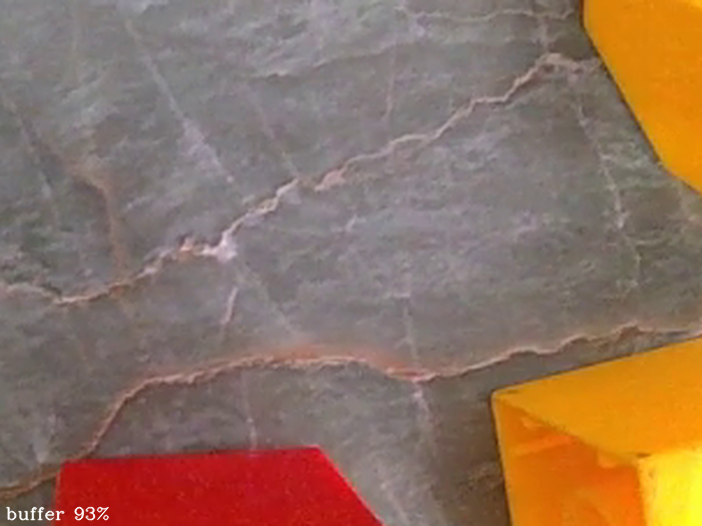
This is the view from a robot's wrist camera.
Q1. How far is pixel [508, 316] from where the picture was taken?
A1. 123 millimetres

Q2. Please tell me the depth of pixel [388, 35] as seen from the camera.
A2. 114 millimetres

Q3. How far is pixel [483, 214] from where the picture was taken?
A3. 120 millimetres

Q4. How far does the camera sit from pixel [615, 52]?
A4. 120 millimetres

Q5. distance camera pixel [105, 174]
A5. 104 millimetres

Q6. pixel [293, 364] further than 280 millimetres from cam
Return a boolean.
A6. false

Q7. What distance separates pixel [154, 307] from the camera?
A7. 107 millimetres

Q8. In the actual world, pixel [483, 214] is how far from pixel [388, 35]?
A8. 26 millimetres

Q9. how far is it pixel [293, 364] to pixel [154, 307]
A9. 19 millimetres

